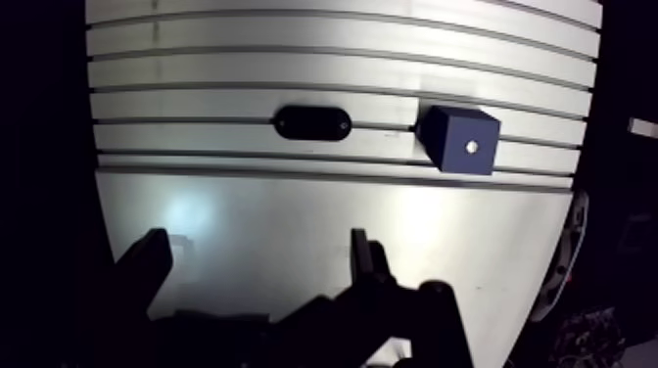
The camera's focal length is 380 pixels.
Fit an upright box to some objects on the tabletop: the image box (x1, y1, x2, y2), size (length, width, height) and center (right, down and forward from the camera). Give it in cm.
dark blue cube: [416, 106, 500, 175], [9.3, 8.0, 6.7], [17.1, -6.5, 48.2] cm

